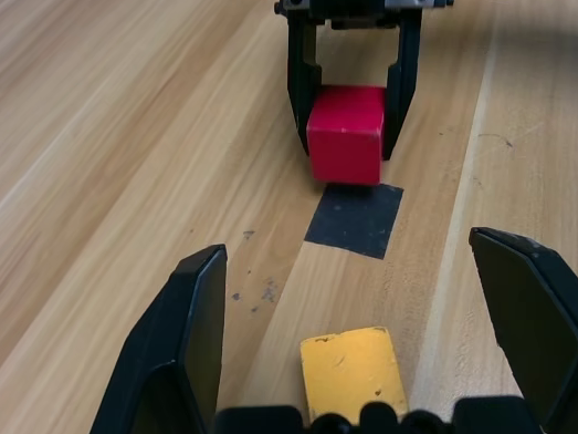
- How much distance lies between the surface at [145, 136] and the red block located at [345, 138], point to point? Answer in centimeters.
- around 17.6 cm
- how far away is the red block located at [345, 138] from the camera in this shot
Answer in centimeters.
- around 24.0 cm
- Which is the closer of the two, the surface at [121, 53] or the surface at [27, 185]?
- the surface at [27, 185]
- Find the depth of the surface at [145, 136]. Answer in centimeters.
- around 34.2 cm
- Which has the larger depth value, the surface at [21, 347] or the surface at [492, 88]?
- the surface at [492, 88]
